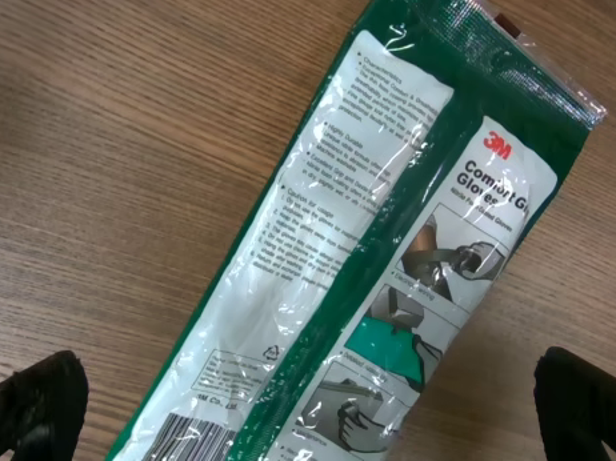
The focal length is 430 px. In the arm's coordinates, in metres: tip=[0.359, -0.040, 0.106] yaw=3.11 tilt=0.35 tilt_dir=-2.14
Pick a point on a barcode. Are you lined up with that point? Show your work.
Barcode: at (194, 440)
Going straight down, the gripper lands at: (267, 261)
Error right in the image ≈ -0.035 m
Error up in the image ≈ -0.087 m
Image right, in the arm's axes = (cos(yaw), sin(yaw)) = (cos(3.11), sin(3.11)) = (-1.000, 0.032)
Image up, in the arm's axes = (-sin(yaw), cos(yaw)) = (-0.032, -1.000)
Move = error right × image right + error up × image up = -0.035 × (-1.000, 0.032) + (-0.087) × (-0.032, -1.000) = (0.038, 0.086) m
Target = tip + move = (0.359, -0.040) + (0.038, 0.086) = (0.397, 0.046) m
Distance to move = √(0.038² + 0.086²) = 0.094 m
Lined up (within 0.02 m)? 0.094 ≥ 0.02, so no
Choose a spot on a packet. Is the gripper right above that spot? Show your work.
Packet: at (436, 145)
Going straight down, the gripper lands at: (267, 261)
Error right in the image ≈ 0.079 m
Error up in the image ≈ 0.053 m
Image right, in the arm's axes = (cos(yaw), sin(yaw)) = (cos(3.11), sin(3.11)) = (-1.000, 0.032)
Image up, in the arm's axes = (-sin(yaw), cos(yaw)) = (-0.032, -1.000)
Move = error right × image right + error up × image up = 0.079 × (-1.000, 0.032) + 0.053 × (-0.032, -1.000) = (-0.081, -0.050) m
Target = tip + move = (0.359, -0.040) + (-0.081, -0.050) = (0.278, -0.090) m
Distance to move = √((-0.081)² + (-0.050)²) = 0.095 m
Lined up (within 0.02 m)? 0.095 ≥ 0.02, so no
